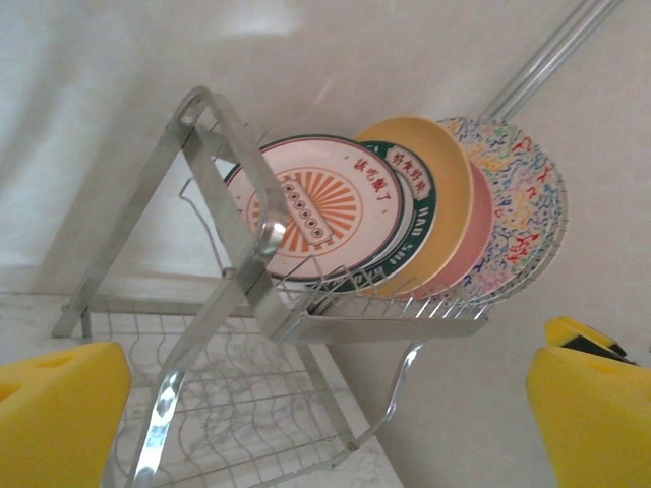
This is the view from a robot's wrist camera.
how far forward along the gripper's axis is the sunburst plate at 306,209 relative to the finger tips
About 28.2 centimetres.
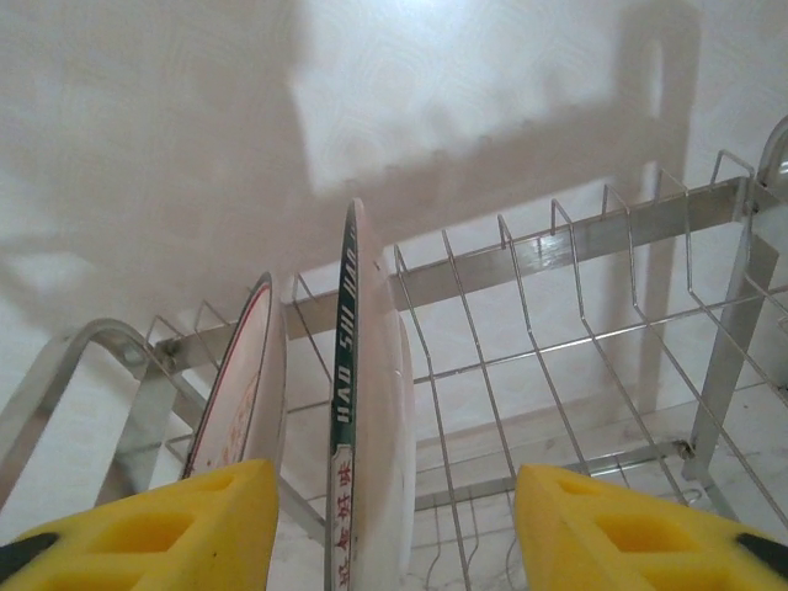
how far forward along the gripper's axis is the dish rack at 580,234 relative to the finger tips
About 19.7 centimetres.
